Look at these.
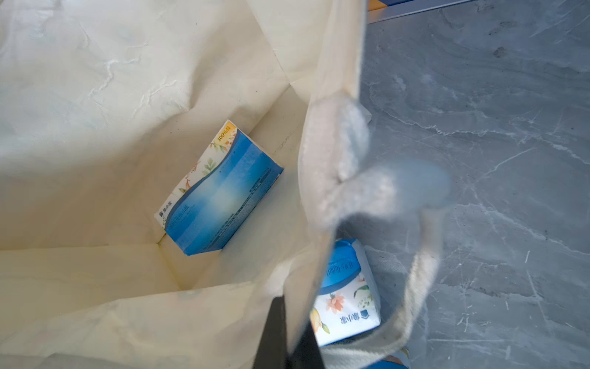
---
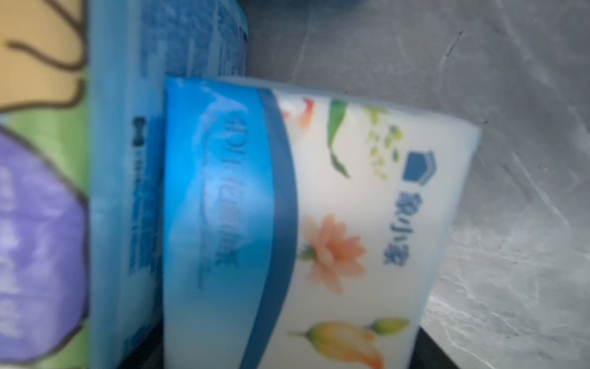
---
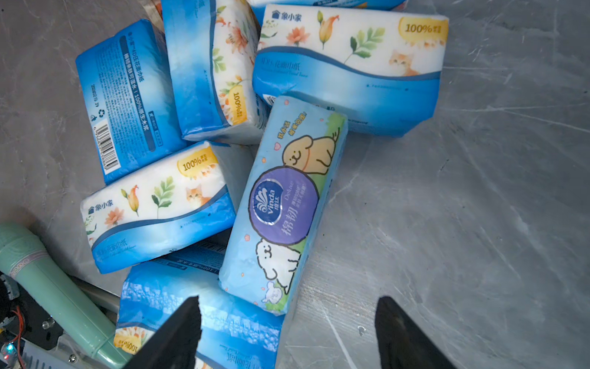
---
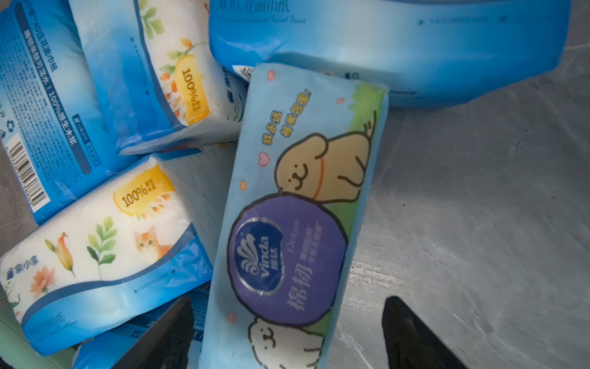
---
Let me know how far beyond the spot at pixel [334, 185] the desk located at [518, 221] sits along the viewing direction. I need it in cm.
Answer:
8.2 cm.
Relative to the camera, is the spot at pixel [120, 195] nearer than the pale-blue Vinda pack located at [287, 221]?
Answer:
No.
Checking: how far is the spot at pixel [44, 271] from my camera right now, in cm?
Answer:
14.1 cm.
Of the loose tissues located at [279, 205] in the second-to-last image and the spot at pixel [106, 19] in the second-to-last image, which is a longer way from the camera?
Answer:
The spot at pixel [106, 19] in the second-to-last image.
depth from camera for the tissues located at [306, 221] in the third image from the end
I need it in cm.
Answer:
4.9 cm.
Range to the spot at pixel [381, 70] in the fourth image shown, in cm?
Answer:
9.6 cm.
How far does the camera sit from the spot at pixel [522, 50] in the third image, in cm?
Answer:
23.3 cm.
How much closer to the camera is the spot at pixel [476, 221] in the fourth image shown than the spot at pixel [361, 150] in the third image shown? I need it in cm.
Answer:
8.2 cm.
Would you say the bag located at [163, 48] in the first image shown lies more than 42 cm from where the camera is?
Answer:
No.
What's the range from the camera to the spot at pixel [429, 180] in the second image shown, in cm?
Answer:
4.6 cm.
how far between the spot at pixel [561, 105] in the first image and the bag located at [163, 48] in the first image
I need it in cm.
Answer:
40.6 cm.
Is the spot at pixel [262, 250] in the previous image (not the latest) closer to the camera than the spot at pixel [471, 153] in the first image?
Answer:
Yes.
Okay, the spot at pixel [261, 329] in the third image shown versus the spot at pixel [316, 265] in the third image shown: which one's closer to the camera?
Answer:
The spot at pixel [261, 329] in the third image shown.
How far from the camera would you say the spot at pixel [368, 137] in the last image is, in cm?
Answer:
8.7 cm.
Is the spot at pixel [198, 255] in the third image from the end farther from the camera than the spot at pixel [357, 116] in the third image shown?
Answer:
No.
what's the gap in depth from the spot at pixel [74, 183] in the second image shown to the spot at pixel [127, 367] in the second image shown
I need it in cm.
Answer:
2.3 cm.
